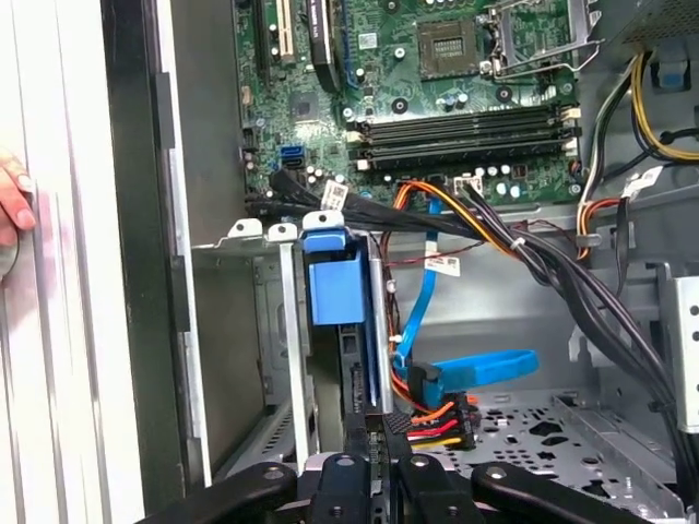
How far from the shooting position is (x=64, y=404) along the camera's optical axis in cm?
36.9

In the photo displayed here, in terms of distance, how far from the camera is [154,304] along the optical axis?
6.85 inches

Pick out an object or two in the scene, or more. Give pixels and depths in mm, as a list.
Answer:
- disk (332,290): 183 mm

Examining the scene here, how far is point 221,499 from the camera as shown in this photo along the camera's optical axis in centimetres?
9.6

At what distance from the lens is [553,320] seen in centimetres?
32.5

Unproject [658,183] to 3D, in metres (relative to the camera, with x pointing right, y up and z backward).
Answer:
(0.164, 0.044, -0.225)

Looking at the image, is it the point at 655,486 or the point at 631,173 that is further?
the point at 631,173

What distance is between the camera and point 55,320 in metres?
0.369

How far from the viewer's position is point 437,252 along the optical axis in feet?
0.902

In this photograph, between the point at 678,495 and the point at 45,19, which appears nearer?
the point at 678,495

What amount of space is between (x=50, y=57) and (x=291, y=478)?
42.1 cm

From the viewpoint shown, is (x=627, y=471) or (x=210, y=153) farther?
(x=210, y=153)

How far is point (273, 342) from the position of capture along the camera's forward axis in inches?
13.45

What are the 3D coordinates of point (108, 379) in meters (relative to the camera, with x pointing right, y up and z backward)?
(-0.202, -0.095, -0.364)

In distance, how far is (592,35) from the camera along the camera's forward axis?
0.281 meters

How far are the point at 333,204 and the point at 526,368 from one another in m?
0.136

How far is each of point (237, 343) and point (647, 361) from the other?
23.2cm

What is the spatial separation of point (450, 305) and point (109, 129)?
0.252 m
